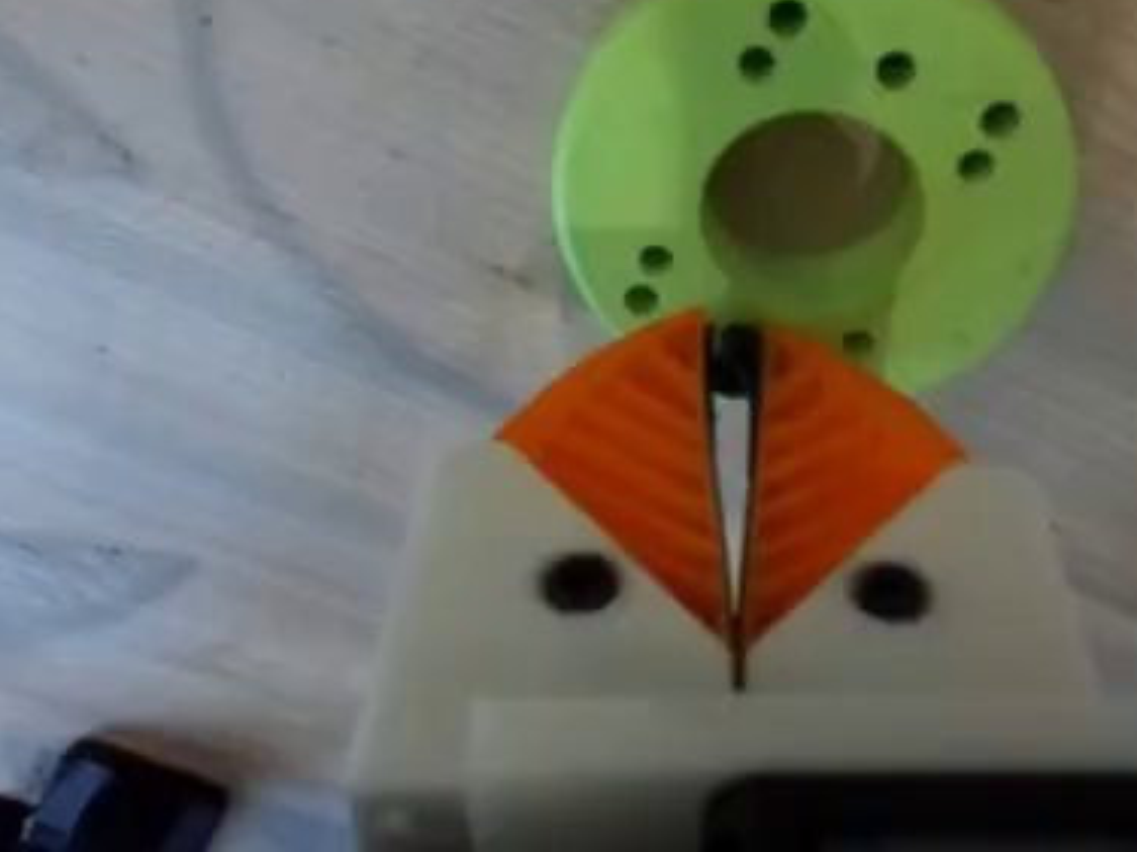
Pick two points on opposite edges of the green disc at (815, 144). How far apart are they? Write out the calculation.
Real size ≈ 8.7 cm
Endpoints: (574, 94), (1075, 199)
Size in pixels = √((1075 − 574)² + (199 − 94)²) = 512 px
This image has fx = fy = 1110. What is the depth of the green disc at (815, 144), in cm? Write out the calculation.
Distance = focal length × real size ÷ size in pixels = 1110 × 8.7 ÷ 512 = 18.9 cm
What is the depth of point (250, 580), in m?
0.267
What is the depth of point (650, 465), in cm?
16.3
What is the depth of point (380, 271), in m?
0.218
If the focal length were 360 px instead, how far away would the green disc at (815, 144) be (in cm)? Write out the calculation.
Distance = focal length × real size ÷ size in pixels = 360 × 8.7 ÷ 512 = 6.1 cm
